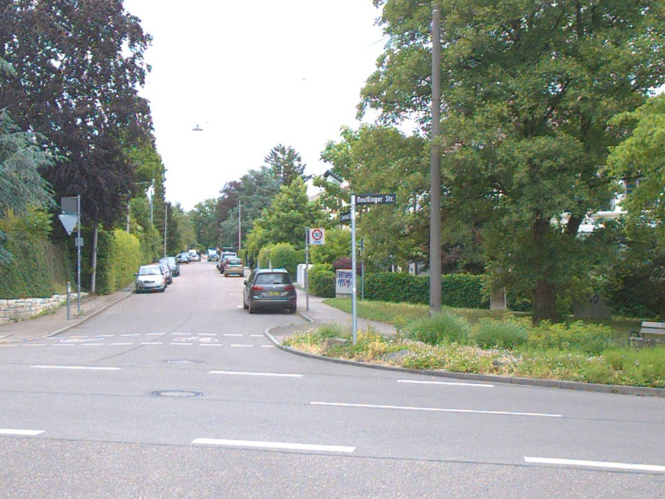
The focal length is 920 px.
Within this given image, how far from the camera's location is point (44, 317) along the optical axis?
32.7 m

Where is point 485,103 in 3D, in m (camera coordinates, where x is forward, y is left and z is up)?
(31.97, -5.28, 4.79)

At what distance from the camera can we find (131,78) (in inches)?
1655

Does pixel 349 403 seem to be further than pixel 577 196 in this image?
No

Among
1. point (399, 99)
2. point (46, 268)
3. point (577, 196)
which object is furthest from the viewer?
point (46, 268)

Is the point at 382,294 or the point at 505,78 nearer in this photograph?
the point at 505,78

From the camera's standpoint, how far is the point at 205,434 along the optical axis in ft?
28.2

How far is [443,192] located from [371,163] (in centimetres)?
494

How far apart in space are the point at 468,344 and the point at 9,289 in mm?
19323

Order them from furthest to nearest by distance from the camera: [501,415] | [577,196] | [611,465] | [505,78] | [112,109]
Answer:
[112,109]
[505,78]
[577,196]
[501,415]
[611,465]

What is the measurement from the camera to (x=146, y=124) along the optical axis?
44.3 metres

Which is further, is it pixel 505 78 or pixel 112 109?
pixel 112 109

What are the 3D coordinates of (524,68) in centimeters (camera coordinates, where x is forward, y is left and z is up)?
(2771, -570, 512)

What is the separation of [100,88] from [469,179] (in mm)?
24927

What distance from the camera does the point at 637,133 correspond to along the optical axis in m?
18.4

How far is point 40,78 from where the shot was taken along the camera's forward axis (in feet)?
137

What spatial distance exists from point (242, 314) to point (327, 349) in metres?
14.6

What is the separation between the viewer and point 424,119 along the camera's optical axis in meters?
30.9

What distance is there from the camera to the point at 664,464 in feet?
25.9

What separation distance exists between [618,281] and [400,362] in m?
20.3

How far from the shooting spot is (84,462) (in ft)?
23.3

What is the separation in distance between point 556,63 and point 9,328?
17769mm

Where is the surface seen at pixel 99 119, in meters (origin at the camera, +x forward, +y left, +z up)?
(46.13, 11.84, 6.28)
